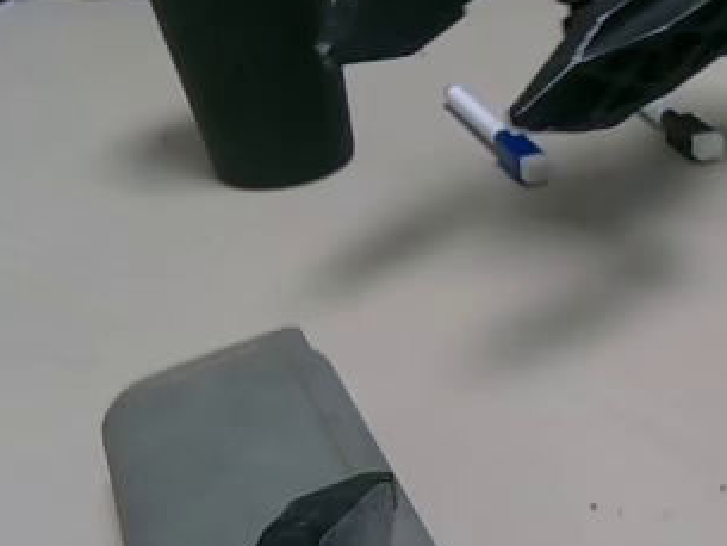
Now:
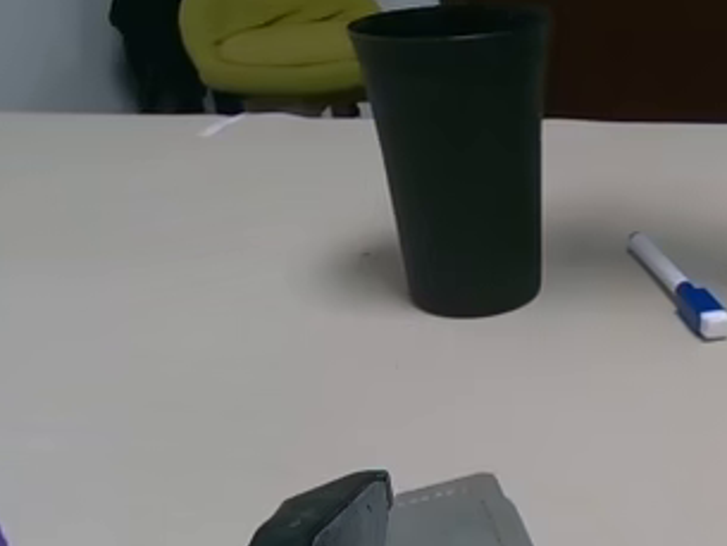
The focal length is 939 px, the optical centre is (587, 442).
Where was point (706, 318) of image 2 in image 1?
[526, 163]
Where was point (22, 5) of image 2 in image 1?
out of view
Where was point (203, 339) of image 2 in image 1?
out of view
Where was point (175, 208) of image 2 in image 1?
out of view
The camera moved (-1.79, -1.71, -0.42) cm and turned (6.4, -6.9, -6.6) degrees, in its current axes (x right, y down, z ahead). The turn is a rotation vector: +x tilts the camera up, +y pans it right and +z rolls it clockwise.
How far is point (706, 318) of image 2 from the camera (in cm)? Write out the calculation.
Same point in image 1: (526, 163)
Lens distortion: small
Corrected for the turn = (526, 163) rotated by (-6.4, 6.9, 6.6) degrees = (665, 275)
Disparity in y = 275 − 318 = -43 px
Pixels from centre = 275 − 442 = -167 px
Depth = (focal length × move down − pixels from centre × move ahead) / disparity = (939 × (-1.71) − (-167) × (-0.42)) / (-43) = (-1605.69 − 70.14) / (-43) = -1675.83 / (-43) = 39.0 cm
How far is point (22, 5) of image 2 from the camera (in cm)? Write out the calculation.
Same point in image 1: out of view, so can't triangulate
Depth by eye ≈ 180.0 cm
